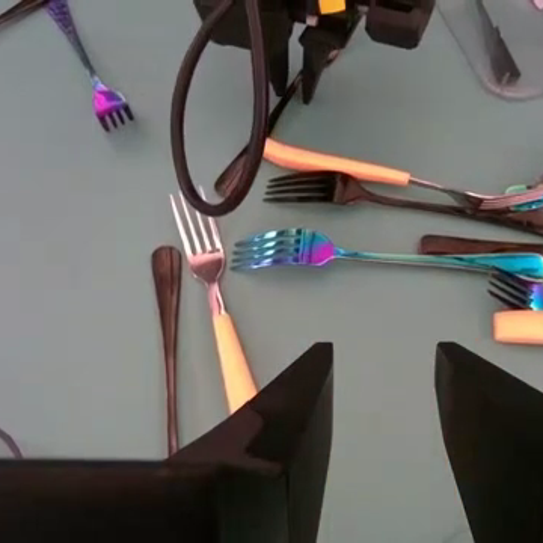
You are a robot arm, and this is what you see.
how far do I still have to push forward to be even with the orange-handled fork at (x=297, y=159) Roughly 9.7 inches
Aligning with the orange-handled fork at (x=297, y=159). Lateral correction? Vertical correction? Left 1.5 inches, up 0.6 inches
Could you estimate how far the dark fork at (x=308, y=187) is from the fingertips of the gripper? Roughly 9.3 inches
Quick sanity check: is the dark utensil at (x=168, y=257) closer than 20 inches to the end effector tips? Yes or no? Yes
